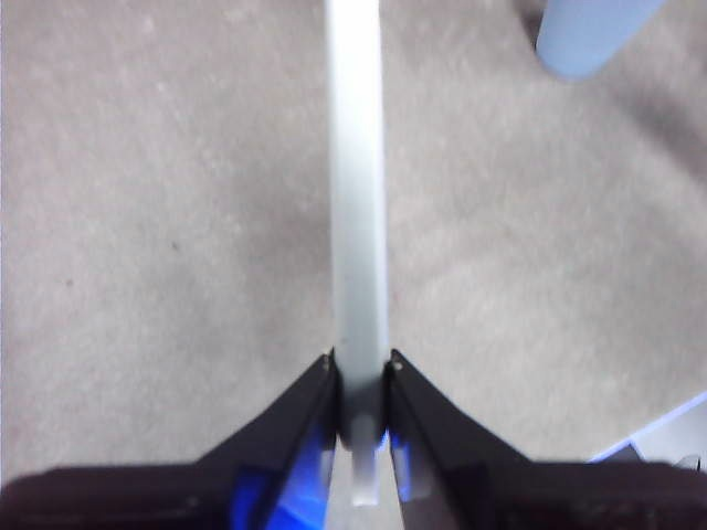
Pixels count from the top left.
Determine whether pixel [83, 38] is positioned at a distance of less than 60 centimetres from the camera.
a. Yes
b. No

a

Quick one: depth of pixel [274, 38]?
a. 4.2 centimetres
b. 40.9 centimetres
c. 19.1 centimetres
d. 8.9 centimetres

b

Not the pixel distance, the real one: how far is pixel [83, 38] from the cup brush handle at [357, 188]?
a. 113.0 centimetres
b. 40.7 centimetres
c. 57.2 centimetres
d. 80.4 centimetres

b

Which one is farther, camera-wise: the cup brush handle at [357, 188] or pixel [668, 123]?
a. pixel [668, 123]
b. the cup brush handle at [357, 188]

a

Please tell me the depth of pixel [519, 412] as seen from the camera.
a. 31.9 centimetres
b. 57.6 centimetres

a

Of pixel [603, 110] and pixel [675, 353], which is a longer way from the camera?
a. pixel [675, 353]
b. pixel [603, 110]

b

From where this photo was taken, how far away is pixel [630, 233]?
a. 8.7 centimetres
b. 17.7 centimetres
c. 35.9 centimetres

c

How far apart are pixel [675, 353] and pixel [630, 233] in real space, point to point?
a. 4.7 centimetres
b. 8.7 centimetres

b

